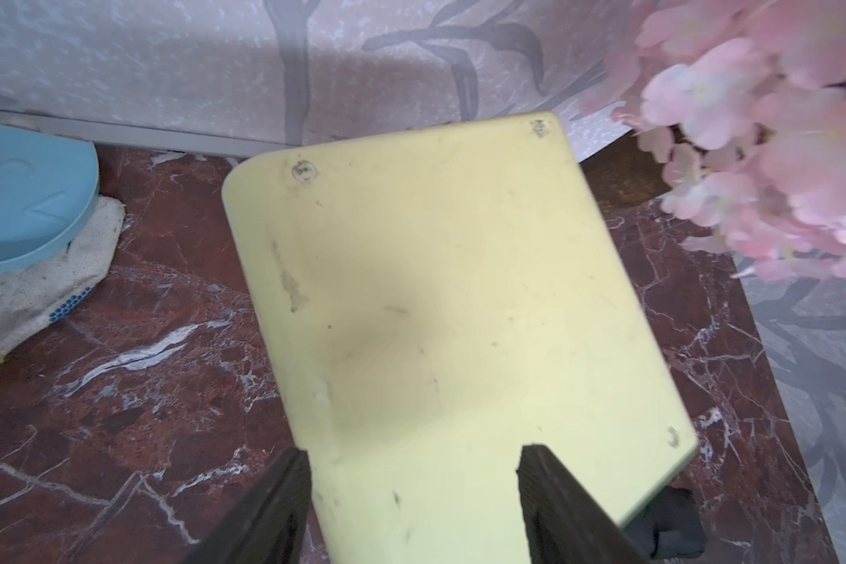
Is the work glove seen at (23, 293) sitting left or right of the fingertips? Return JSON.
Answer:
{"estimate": "left"}
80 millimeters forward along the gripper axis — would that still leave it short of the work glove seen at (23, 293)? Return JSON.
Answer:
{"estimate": true}
